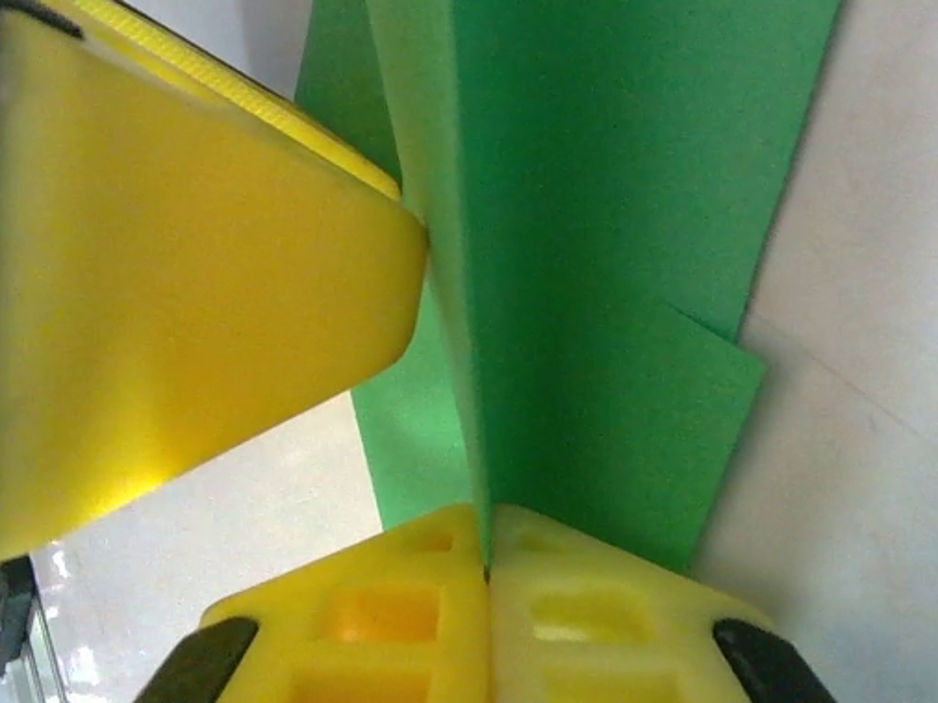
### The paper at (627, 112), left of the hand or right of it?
My answer: right.

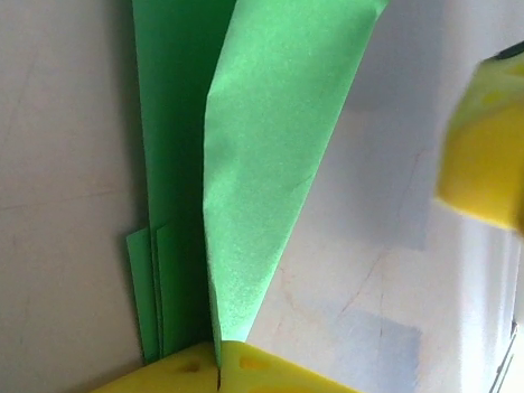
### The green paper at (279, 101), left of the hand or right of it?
My answer: right.

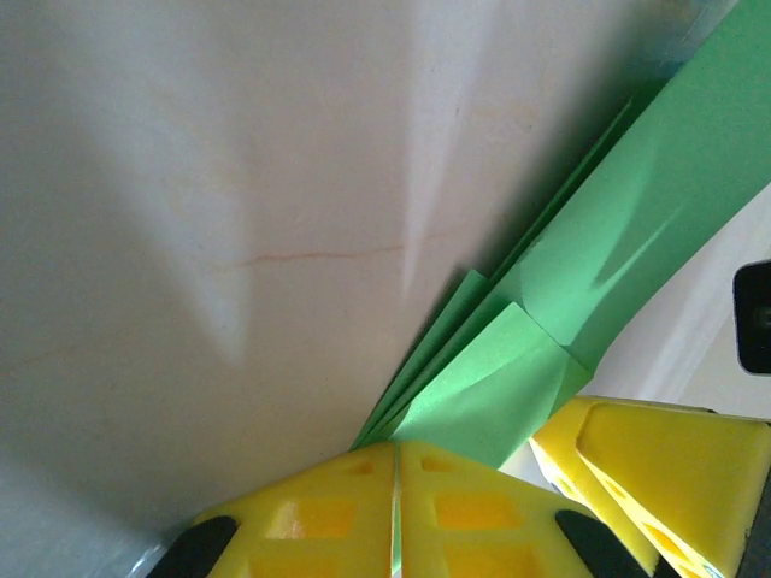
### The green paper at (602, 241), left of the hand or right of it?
My answer: right.

